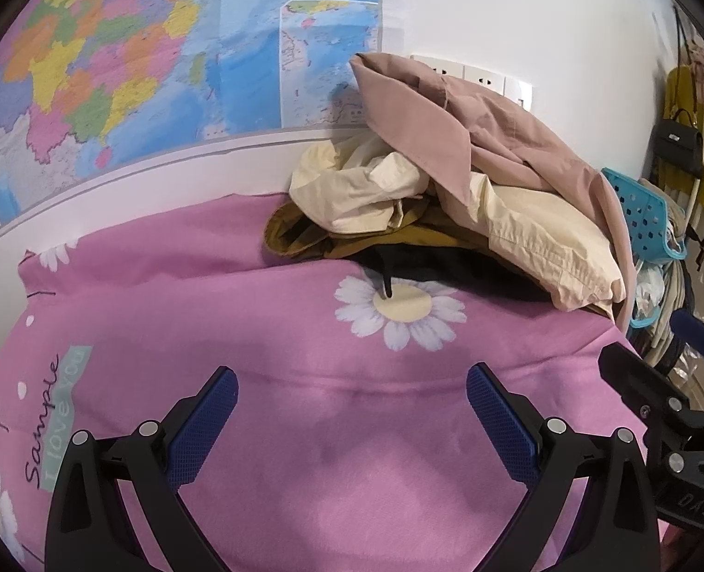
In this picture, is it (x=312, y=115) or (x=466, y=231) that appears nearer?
(x=466, y=231)

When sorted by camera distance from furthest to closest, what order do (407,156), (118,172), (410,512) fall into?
1. (118,172)
2. (407,156)
3. (410,512)

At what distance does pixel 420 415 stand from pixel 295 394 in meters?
0.100

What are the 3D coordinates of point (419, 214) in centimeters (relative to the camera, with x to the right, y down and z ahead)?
(6.7, -7.2, 27.5)

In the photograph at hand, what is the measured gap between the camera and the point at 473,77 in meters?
0.284

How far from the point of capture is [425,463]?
0.552ft

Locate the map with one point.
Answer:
(119, 82)

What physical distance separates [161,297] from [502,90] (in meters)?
0.539

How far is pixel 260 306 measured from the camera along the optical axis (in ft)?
0.950

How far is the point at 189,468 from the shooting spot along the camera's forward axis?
6.3 centimetres

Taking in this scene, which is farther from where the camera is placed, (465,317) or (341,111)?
(341,111)

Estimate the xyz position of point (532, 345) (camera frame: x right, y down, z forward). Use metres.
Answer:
(0.187, 0.062, 0.247)

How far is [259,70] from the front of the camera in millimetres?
264

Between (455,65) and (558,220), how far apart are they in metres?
0.238

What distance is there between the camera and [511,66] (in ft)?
0.907

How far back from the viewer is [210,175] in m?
0.326

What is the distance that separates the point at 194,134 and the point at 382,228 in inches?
10.63

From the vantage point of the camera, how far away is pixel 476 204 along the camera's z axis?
0.245 m
